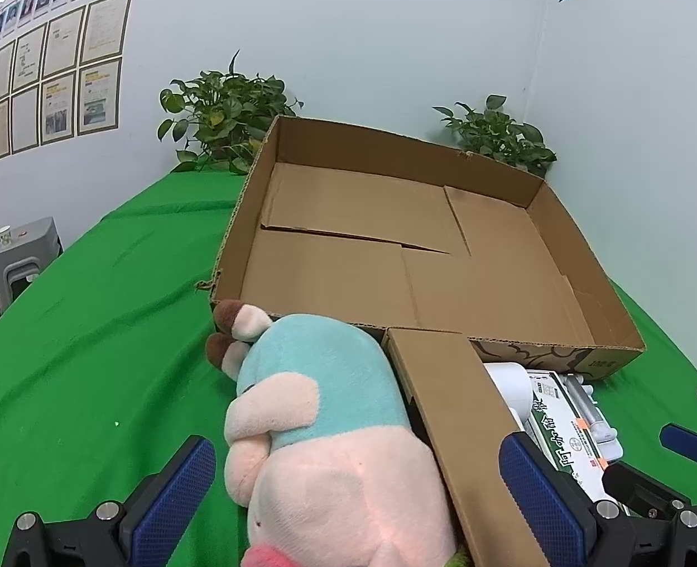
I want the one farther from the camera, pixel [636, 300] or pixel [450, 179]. Pixel [636, 300].
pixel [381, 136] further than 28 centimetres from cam Yes.
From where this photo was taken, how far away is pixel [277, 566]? About 9.2 centimetres.
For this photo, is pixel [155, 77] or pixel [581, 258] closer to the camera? Pixel [581, 258].
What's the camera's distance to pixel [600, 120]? About 77.9 centimetres.
